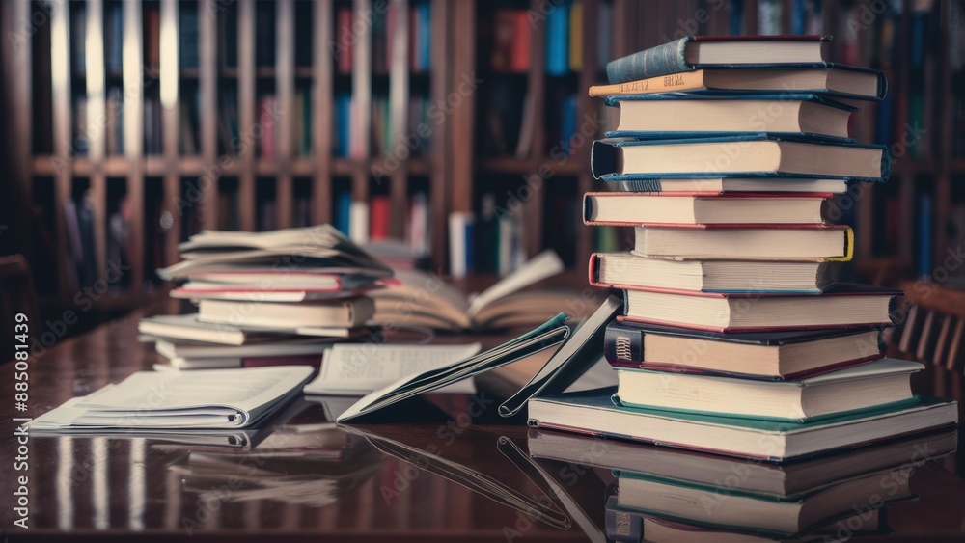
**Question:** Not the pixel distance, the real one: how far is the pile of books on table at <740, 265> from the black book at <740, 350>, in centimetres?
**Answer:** Roughly 7.2 cm.

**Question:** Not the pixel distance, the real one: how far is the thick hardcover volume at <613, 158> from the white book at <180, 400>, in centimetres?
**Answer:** Roughly 42.9 cm.

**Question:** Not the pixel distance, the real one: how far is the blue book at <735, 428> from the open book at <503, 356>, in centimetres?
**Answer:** Roughly 20.9 cm.

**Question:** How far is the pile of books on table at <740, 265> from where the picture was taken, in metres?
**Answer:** It's 1.175 m away.

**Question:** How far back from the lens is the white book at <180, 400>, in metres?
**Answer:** Estimated at 1.300 m.

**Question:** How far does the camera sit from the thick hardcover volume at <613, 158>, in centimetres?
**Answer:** Approximately 128.4 cm.

